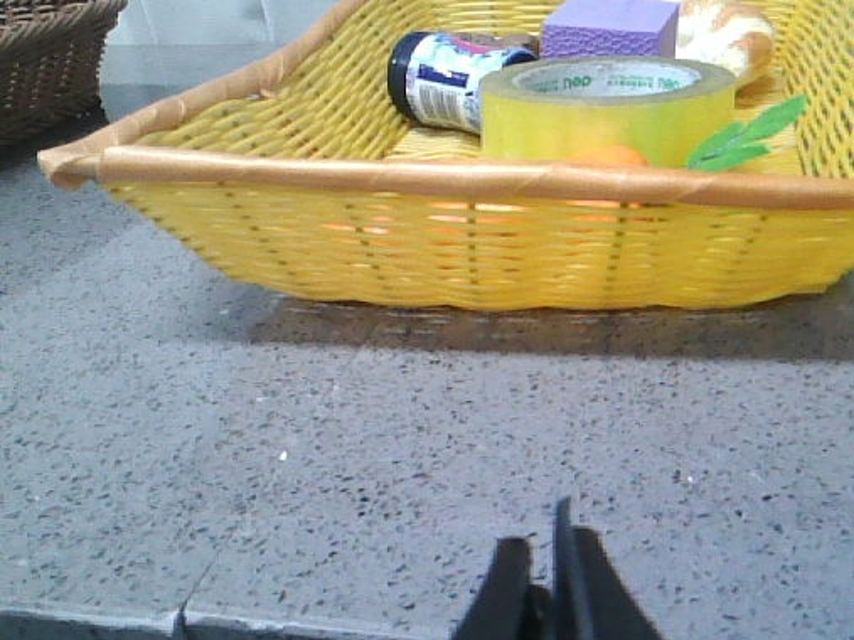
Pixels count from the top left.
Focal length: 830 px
Prompt: For the tape to be deleted by the crop, which half of the frame should be trimmed off, left or right?
[A] right
[B] left
Response: [A] right

Prompt: To bring the tape to the middle of the view, should the viewport pan left or right?
[A] left
[B] right
Response: [B] right

Prompt: To tow the yellow basket at pixel x=282, y=167 toward the nearer side edge of the picture, do you pull it left?
[A] yes
[B] no
Response: [A] yes

Prompt: Scanning the photo from its right edge to its left, does the centre come before or after the yellow basket at pixel x=282, y=167?
[A] before
[B] after
Response: [A] before

